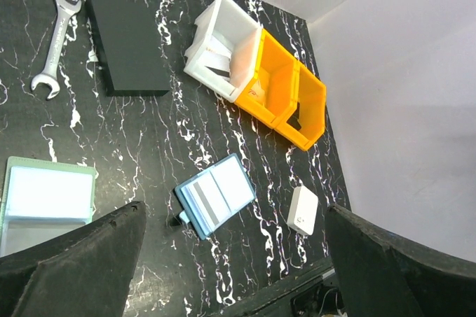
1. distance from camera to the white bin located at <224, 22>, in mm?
647 millimetres.
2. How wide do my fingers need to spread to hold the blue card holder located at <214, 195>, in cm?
10.0 centimetres.
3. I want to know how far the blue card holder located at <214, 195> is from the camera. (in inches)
22.0 inches.
